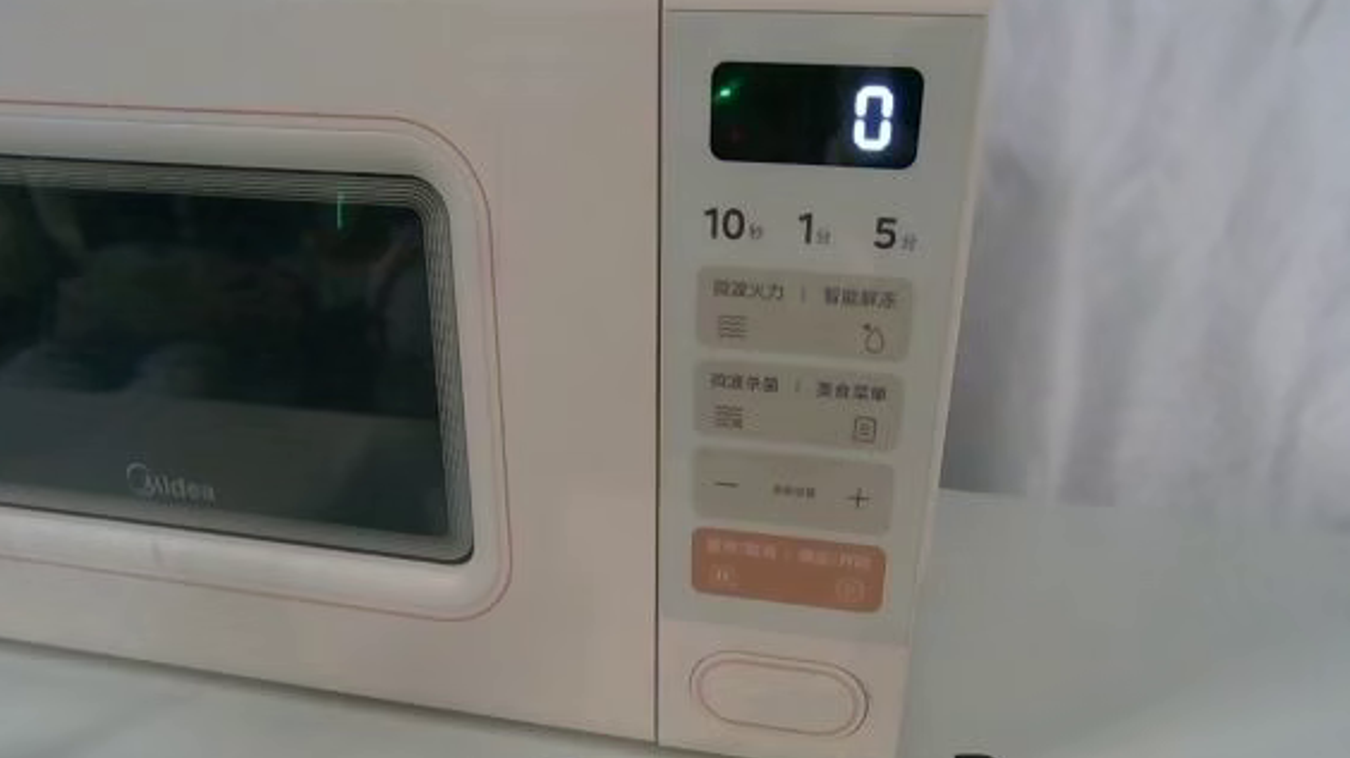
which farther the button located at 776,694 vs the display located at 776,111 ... The button.
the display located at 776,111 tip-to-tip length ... 5.3 cm.
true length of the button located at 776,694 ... 5.6 cm.
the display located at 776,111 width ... 2.3 cm.
